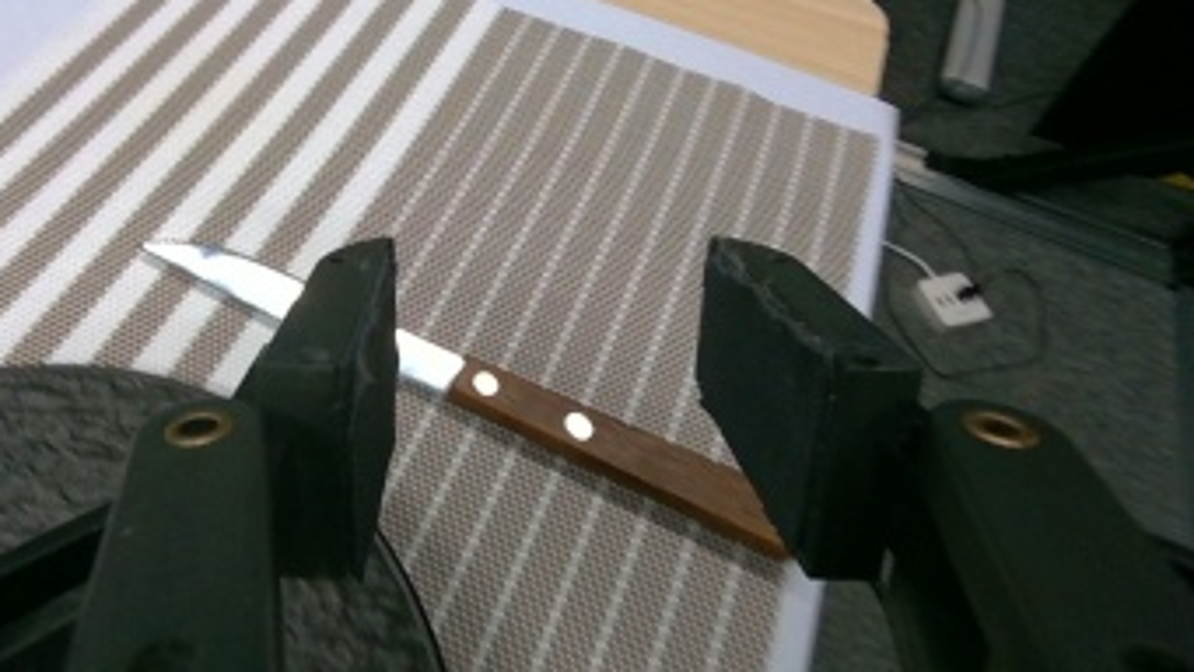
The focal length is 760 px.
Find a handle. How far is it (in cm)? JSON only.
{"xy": [653, 467], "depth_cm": 19.7}
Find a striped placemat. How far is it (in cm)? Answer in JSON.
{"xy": [292, 103], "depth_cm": 27.6}
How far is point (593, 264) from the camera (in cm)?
24.3
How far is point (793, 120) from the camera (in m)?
0.28
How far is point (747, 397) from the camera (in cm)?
8.7
